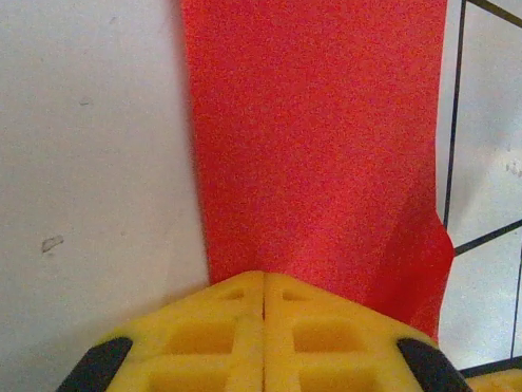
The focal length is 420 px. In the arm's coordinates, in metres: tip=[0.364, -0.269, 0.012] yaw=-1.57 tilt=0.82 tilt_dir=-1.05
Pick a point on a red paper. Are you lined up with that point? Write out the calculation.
Red paper: pixel (314, 51)
Where the gripper would land if it went straight down: (253, 289)
Error right in the image ≈ 0.016 m
Error up in the image ≈ 0.054 m
Image right, in the arm's axes = (cos(yaw), sin(yaw)) = (cos(-1.57), sin(-1.57)) = (0.001, -1.000)
Image up, in the arm's axes = (-sin(yaw), cos(yaw)) = (1.000, 0.001)
Move = error right × image right + error up × image up = 0.016 × (0.001, -1.000) + 0.054 × (1.000, 0.001) = (0.054, -0.016) m
New position = tip + move = (0.364, -0.269) + (0.054, -0.016) = (0.418, -0.285) m
Length of the move = √(0.054² + (-0.016)²) = 0.056 m
Lined up (within 0.02 m)? 0.056 ≥ 0.02, so no
